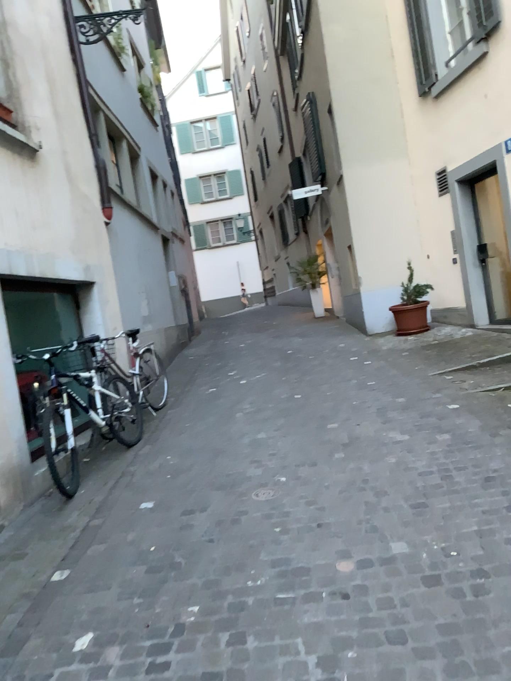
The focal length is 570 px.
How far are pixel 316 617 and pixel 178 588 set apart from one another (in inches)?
27.0

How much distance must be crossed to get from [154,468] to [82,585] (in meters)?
1.56

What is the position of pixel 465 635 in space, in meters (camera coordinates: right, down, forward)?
(0.75, 1.08, 2.02)

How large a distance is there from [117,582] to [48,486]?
152cm

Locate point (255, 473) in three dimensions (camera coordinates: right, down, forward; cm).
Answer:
(1, 96, 387)

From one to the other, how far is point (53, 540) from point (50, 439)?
2.51ft

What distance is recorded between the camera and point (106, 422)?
4801mm

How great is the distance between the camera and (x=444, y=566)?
2.46 meters

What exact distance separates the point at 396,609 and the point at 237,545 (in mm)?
934

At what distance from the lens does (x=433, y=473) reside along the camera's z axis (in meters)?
3.42

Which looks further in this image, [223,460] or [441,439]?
[223,460]

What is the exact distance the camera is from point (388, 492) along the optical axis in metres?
3.26

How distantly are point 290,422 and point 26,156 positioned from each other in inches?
120

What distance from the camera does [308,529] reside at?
2.96 m

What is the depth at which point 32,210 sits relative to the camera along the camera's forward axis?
449 cm

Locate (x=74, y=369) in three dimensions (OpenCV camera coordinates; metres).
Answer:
(-1.36, 0.28, 4.30)

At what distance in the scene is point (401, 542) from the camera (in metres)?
2.70

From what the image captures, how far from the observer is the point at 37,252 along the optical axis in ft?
14.8

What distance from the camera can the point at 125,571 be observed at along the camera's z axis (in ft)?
9.20
